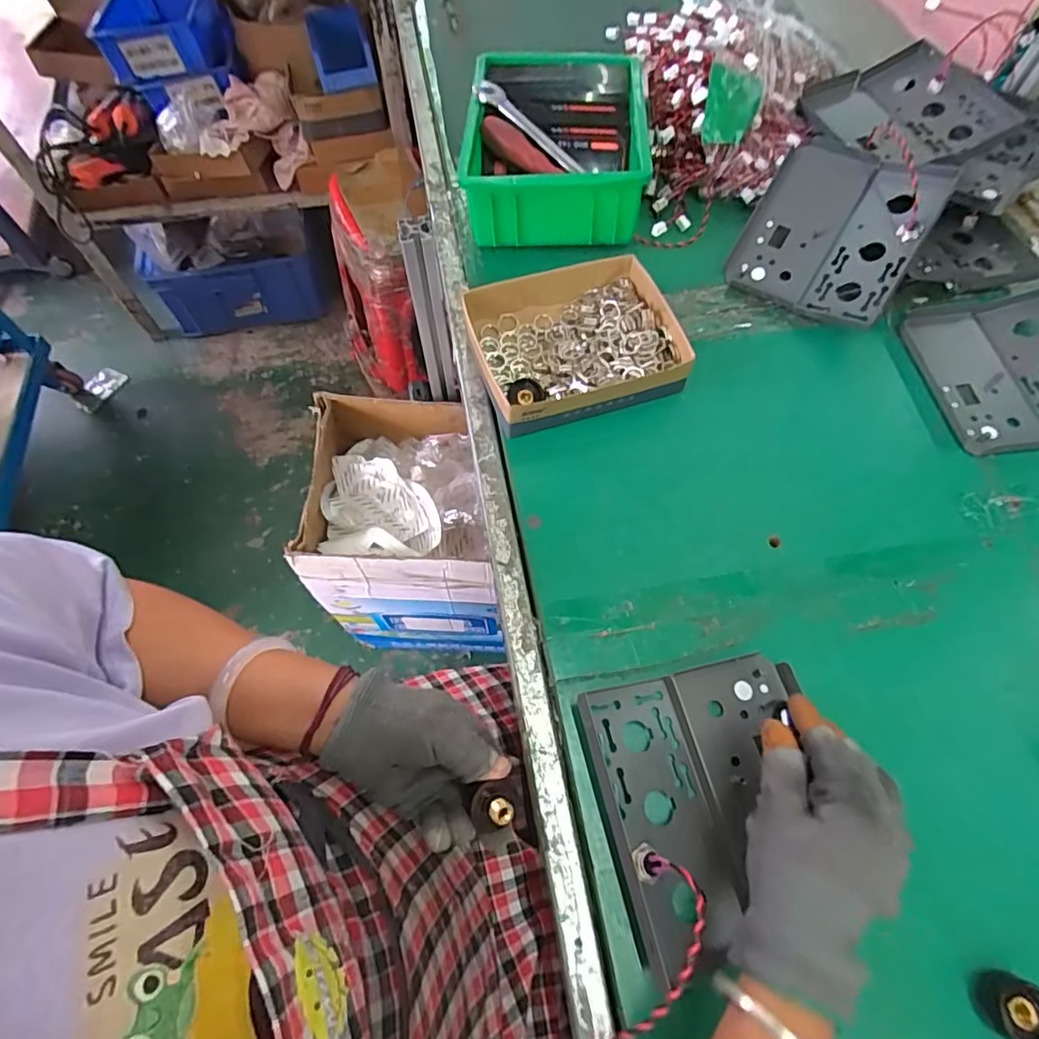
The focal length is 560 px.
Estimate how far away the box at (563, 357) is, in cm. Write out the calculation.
Endpoints: (478, 366), (674, 314)
Real size ≈ 18.4 cm
Size in pixels = √((674 - 478)² + (366 - 314)²) = 203 px
Distance = focal length × real size / size in pixels = 560 × 18.4 / 203 = 50.8 cm
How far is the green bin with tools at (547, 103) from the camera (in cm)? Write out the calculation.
Endpoints: (457, 162), (652, 162)
Real size ≈ 20.8 cm
Size in pixels = 652 - 457 = 195 px
Distance = focal length × real size / size in pixels = 560 × 20.8 / 195 = 59.7 cm
